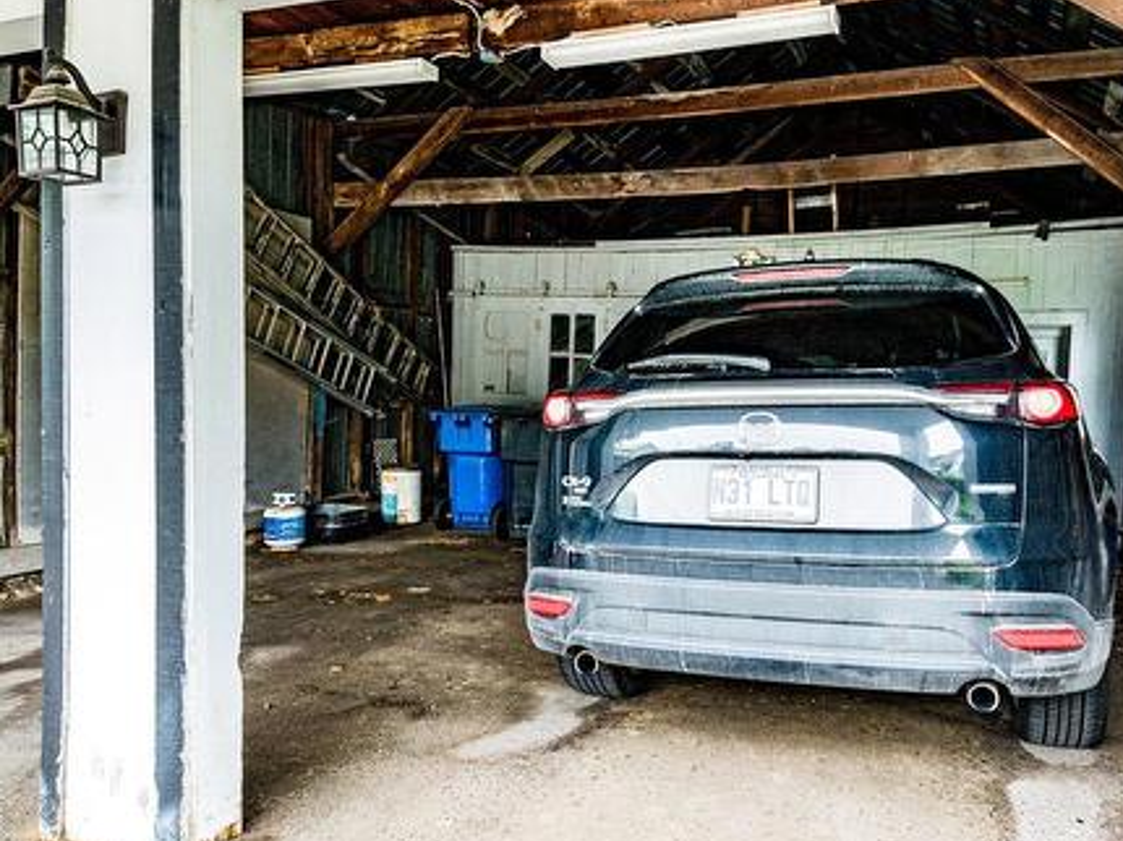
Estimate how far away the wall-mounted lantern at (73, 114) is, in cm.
199.0
